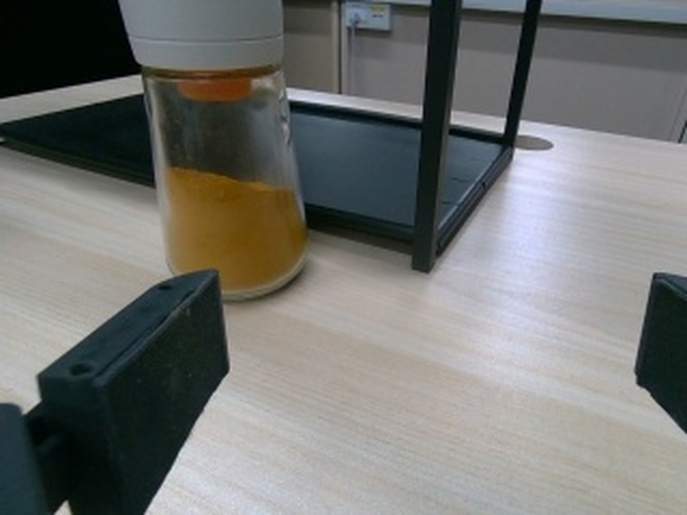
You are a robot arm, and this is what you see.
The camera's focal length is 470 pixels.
### distance from camera to the spot at pixel (353, 149)? In inches, please. Return JSON.
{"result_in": 16.7}

### Checking: how far is the black two-shelf metal rack at (434, 129) from my camera right now? In inches, please. Return JSON.
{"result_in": 9.0}

### am i right that the spot at pixel (56, 376) is further from camera than the spot at pixel (509, 352)
Return JSON.
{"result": false}

### So how far is the black two-shelf metal rack at (434, 129) from the spice bottle at (222, 151)? In inches, please. Return JSON.
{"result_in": 4.0}

### Quick one: depth of the spice bottle at (222, 151)? In inches, please. Return JSON.
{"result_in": 8.8}

### Depth check: is the spot at pixel (597, 61) in front of the spot at pixel (331, 127) from the camera's point of view? Return JSON.
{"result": false}

### From the camera, how far is the spot at pixel (254, 473)? In inches, please. Return JSON.
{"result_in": 6.6}

### What is the depth value of the spot at pixel (262, 477)? In inches, please. Return JSON.
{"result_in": 6.5}

